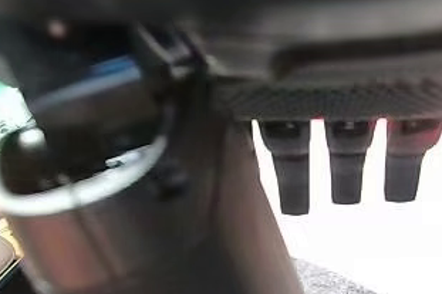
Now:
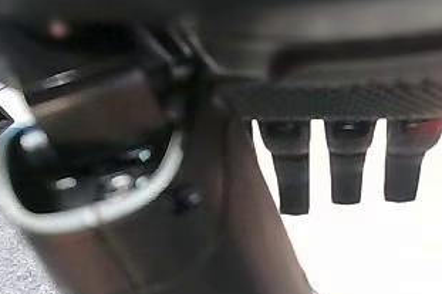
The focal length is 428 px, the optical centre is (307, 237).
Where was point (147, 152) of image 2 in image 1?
moved
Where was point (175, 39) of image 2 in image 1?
on the gripper
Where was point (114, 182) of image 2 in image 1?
moved
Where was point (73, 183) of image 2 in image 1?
moved
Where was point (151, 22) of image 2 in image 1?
on the gripper
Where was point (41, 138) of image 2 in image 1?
on the gripper
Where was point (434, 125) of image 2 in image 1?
on the gripper
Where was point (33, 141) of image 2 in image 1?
on the gripper
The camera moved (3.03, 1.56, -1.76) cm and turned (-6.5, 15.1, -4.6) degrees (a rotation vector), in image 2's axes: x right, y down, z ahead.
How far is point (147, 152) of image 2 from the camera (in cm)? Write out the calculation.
Same point in image 1: it moved, so can't triangulate
Depth ≈ 8.2 cm
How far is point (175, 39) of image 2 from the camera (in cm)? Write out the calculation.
Same point in image 1: it moves with the camera, so can't triangulate
Depth ≈ 7.0 cm
